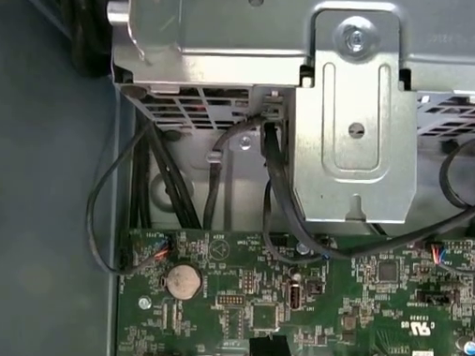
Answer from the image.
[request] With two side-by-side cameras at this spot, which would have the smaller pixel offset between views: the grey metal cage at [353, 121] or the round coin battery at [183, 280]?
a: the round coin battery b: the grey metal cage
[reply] a
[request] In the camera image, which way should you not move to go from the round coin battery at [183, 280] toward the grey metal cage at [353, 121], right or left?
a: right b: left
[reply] b
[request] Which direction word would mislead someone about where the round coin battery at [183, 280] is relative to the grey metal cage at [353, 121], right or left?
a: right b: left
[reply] a
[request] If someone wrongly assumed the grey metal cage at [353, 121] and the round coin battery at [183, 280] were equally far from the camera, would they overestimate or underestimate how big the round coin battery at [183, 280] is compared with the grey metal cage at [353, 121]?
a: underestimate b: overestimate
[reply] a
